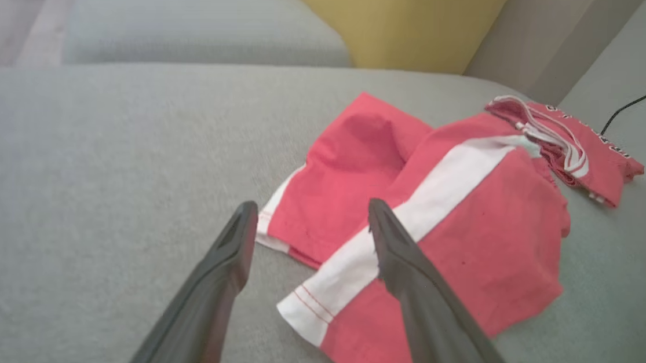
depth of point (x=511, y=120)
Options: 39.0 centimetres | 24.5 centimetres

39.0 centimetres

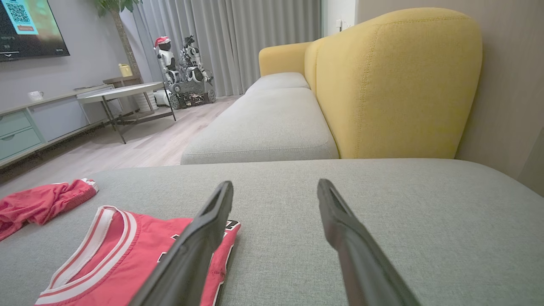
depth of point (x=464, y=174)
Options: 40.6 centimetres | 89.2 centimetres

40.6 centimetres

